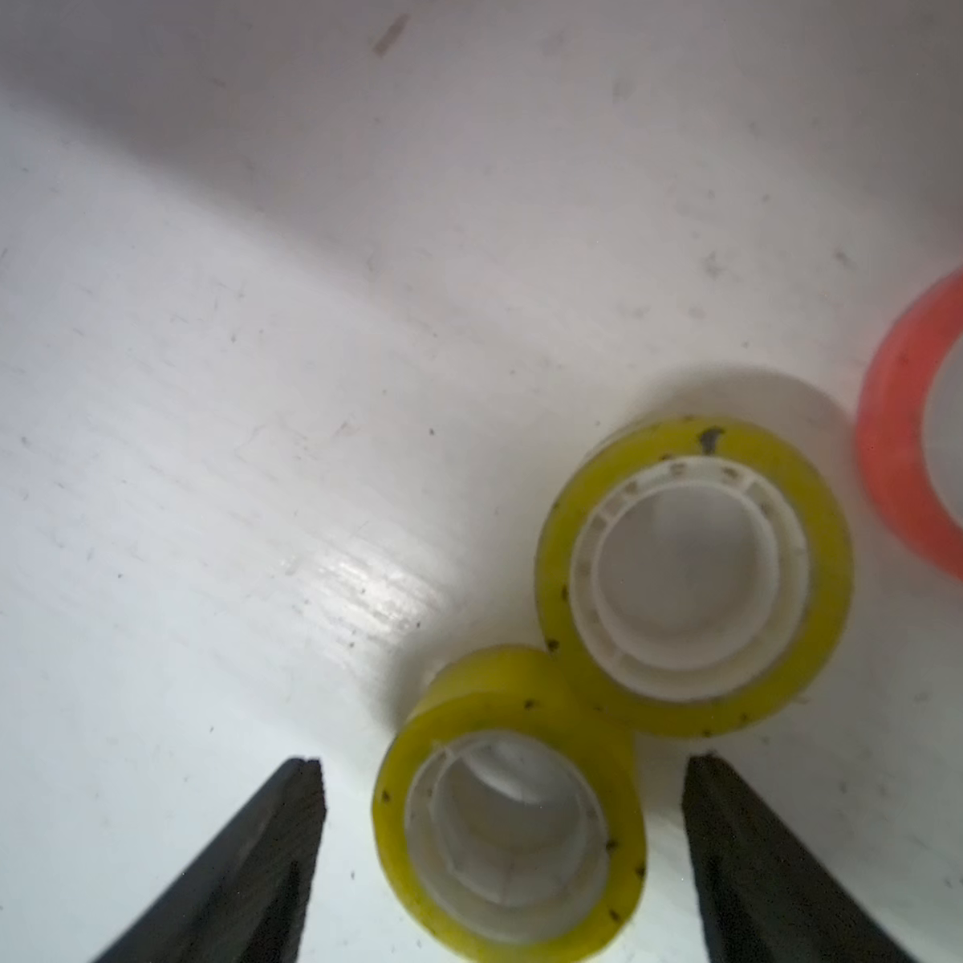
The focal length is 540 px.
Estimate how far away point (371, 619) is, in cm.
11.2
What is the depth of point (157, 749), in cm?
12.6
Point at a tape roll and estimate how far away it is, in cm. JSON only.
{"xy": [509, 830], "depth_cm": 10.9}
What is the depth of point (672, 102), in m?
0.091
